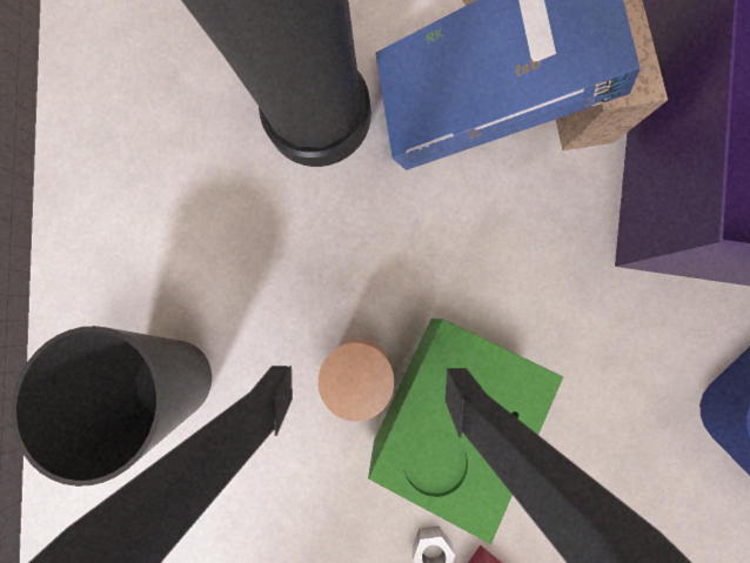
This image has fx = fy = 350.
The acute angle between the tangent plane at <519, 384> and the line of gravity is 90 deg.
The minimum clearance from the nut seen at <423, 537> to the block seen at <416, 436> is 0.033 m.
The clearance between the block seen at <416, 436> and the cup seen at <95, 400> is 0.122 m.
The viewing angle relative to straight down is 7 deg.
